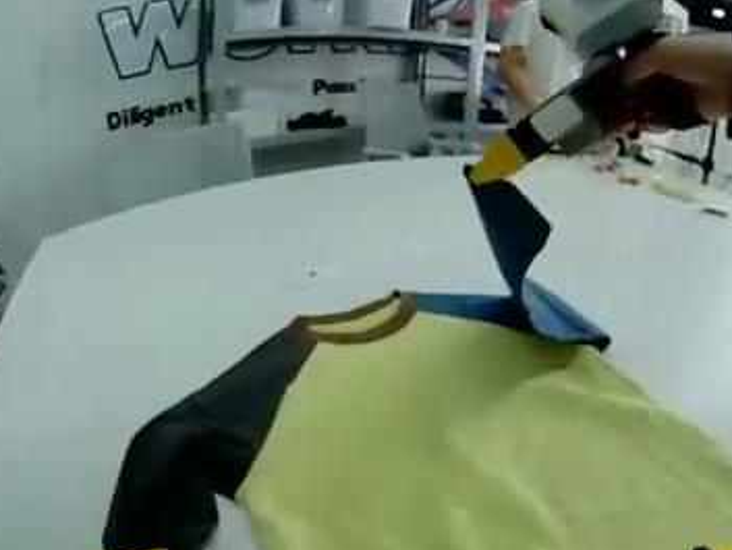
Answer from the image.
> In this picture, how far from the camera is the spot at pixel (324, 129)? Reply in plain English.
Relative to the camera, the spot at pixel (324, 129) sits at a depth of 84.9 inches.
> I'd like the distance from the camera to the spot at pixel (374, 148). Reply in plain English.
The spot at pixel (374, 148) lies at roughly 80.4 inches from the camera.
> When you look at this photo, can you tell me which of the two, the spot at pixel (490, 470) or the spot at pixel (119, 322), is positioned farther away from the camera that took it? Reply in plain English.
Of the spot at pixel (490, 470) and the spot at pixel (119, 322), the more remote from the camera is the spot at pixel (119, 322).
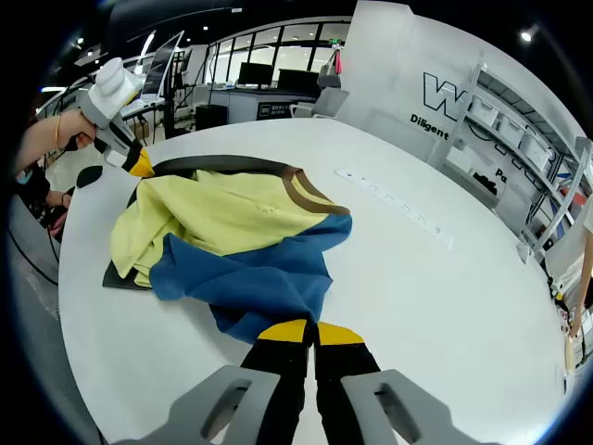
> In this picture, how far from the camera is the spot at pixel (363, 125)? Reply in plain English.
Relative to the camera, the spot at pixel (363, 125) sits at a depth of 39.1 inches.
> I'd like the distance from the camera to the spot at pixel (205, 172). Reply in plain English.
The spot at pixel (205, 172) lies at roughly 10.4 inches from the camera.
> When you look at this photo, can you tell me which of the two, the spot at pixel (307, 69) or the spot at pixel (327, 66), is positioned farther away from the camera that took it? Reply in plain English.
Of the spot at pixel (307, 69) and the spot at pixel (327, 66), the more remote from the camera is the spot at pixel (307, 69).
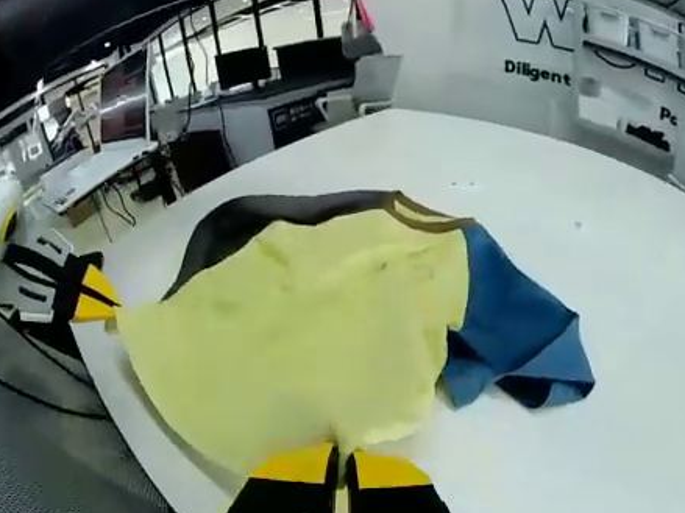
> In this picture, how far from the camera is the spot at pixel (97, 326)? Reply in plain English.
Relative to the camera, the spot at pixel (97, 326) sits at a depth of 13.6 inches.
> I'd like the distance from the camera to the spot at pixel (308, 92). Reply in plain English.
The spot at pixel (308, 92) lies at roughly 88.3 inches from the camera.
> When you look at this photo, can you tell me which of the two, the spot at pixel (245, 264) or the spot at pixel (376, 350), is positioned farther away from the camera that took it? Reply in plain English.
Of the spot at pixel (245, 264) and the spot at pixel (376, 350), the more remote from the camera is the spot at pixel (245, 264).
